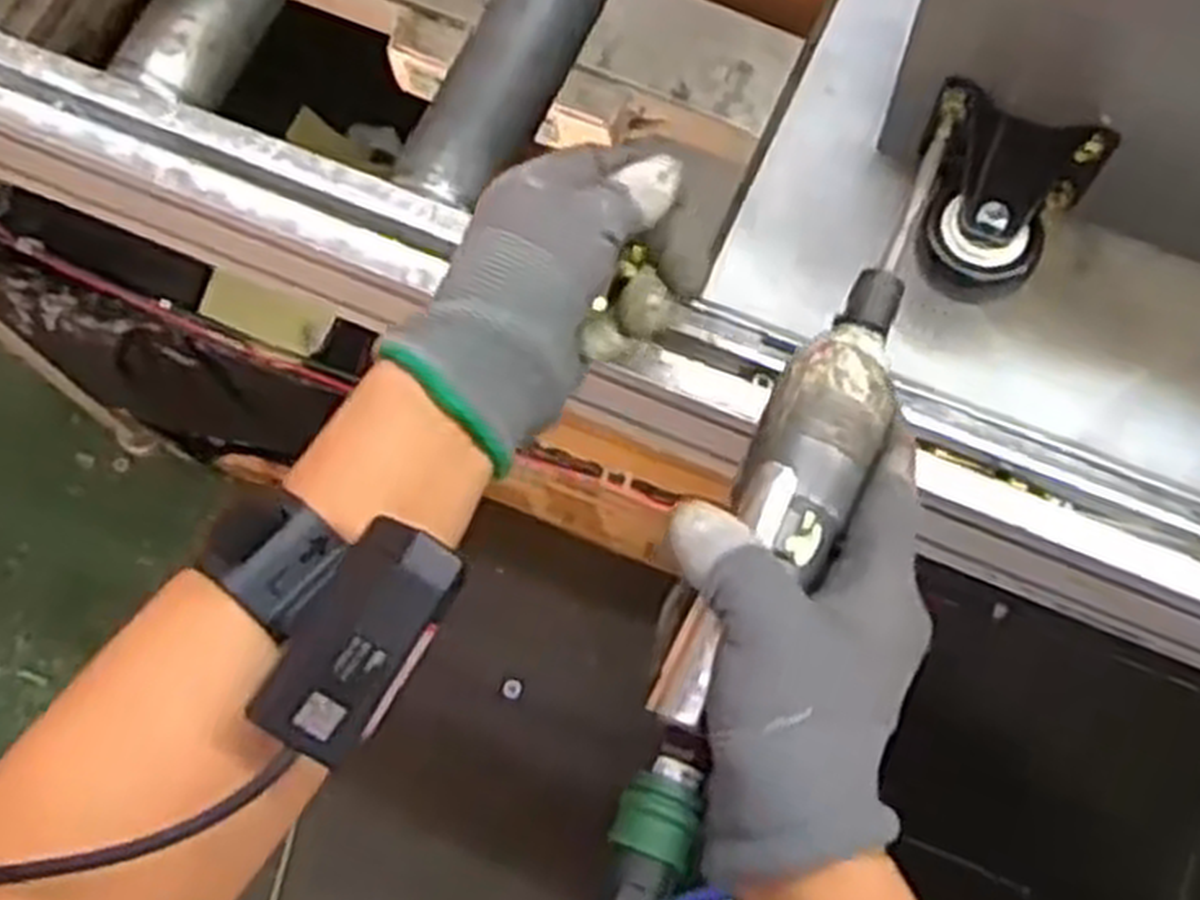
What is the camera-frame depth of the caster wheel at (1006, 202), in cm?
46.8
